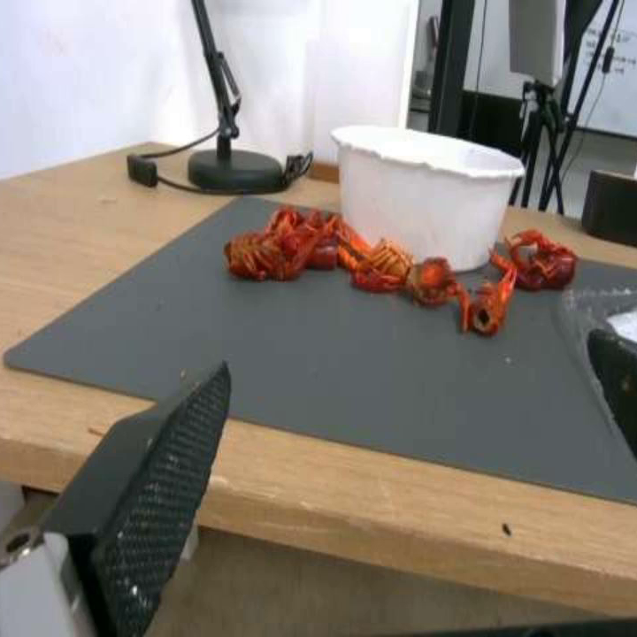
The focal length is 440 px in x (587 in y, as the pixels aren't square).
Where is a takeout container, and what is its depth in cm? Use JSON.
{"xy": [431, 193], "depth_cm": 42.6}
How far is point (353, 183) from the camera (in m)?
0.468
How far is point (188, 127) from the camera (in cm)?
80.7
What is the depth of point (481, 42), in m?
2.338
